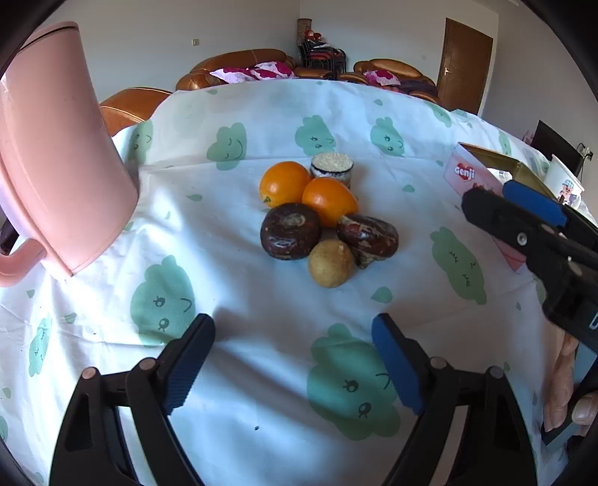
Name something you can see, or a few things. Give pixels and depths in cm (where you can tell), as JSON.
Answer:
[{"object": "dark round fruit", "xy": [290, 231], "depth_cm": 13.1}, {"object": "tall pink jug", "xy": [56, 150]}, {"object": "white printed mug", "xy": [564, 183]}, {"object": "yellow-brown fruit", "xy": [331, 264], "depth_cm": 11.7}]

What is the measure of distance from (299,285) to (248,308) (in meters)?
0.03

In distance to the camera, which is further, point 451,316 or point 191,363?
point 451,316

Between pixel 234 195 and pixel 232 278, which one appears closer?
pixel 232 278

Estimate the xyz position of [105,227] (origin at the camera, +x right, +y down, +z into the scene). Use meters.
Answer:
(-0.162, -0.025, 0.149)

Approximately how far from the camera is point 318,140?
0.761ft

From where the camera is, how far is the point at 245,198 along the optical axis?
179 mm

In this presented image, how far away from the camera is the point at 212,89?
215 millimetres

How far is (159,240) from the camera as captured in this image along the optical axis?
0.482ft

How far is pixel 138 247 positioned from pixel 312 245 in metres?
0.13

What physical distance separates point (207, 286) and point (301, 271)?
0.06m

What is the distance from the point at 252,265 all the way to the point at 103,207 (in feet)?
0.48

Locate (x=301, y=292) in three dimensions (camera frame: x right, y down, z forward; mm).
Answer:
(5, 20, 128)

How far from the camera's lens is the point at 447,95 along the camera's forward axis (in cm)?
258.0

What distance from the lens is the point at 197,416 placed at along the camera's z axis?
8.3cm

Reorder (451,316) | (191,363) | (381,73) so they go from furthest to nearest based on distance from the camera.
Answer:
1. (381,73)
2. (451,316)
3. (191,363)

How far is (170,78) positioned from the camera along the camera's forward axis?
155.8 cm

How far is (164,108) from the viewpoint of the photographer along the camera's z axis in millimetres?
198
